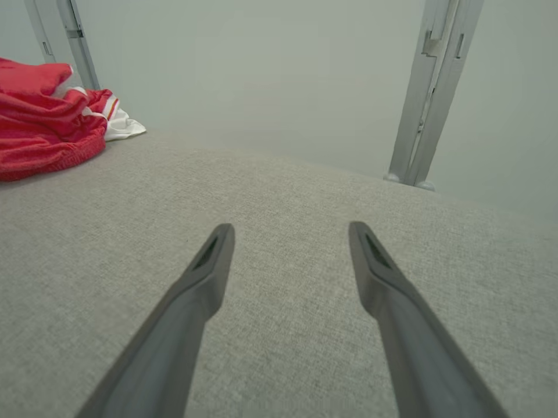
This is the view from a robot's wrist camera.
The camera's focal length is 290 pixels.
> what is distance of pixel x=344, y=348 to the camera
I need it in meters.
roughly 0.144 m
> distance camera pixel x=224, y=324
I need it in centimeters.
roughly 15.5 cm
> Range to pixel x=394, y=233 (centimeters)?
roughly 22.1 cm
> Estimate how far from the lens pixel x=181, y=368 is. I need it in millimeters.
roughly 64 mm
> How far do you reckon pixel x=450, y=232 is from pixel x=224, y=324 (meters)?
roughly 0.187 m
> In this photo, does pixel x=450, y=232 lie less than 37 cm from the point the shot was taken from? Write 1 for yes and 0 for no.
1
